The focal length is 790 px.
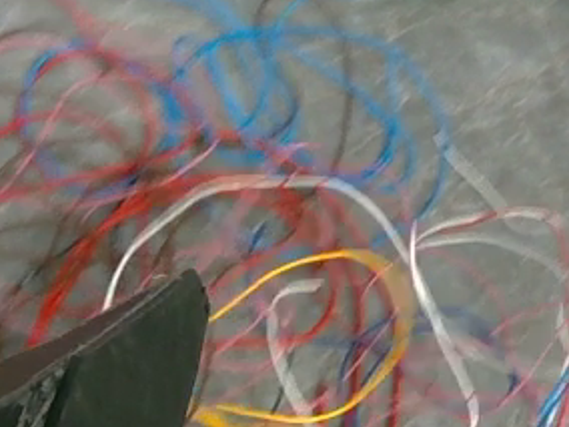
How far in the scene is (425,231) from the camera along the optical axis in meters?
0.453

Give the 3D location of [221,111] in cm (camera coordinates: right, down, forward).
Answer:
(-3.2, -5.5, 43.2)

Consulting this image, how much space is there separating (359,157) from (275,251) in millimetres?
81

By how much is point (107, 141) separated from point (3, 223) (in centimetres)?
6.2

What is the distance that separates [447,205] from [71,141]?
0.690 ft

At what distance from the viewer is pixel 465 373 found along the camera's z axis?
43.0cm

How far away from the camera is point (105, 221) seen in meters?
0.390

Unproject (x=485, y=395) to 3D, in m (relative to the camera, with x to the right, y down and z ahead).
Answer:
(0.112, 0.103, 0.430)

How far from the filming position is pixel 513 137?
19.75 inches

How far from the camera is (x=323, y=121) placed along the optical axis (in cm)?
45.4

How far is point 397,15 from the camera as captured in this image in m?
0.501

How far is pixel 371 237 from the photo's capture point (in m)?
0.438

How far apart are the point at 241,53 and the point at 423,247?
0.151m

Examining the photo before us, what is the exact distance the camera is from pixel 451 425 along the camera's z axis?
417 mm

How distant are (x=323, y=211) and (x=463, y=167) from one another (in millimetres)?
105

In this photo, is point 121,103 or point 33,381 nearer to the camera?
point 33,381

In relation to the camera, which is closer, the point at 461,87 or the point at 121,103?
the point at 121,103

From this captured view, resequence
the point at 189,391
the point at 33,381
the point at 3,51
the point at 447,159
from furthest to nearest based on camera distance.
the point at 447,159
the point at 3,51
the point at 189,391
the point at 33,381

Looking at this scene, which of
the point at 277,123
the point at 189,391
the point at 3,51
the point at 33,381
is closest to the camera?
the point at 33,381

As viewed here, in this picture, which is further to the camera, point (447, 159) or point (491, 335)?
point (447, 159)

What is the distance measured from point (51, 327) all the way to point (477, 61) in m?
0.311

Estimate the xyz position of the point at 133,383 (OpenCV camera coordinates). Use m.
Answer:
(-0.021, 0.025, 0.121)

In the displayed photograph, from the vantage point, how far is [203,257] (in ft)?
1.309
